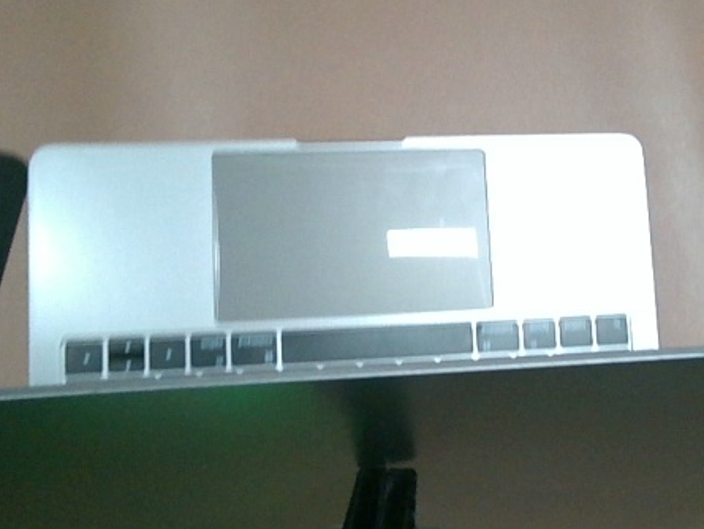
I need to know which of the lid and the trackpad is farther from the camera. trackpad
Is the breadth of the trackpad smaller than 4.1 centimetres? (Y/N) N
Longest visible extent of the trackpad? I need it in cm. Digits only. 13.3
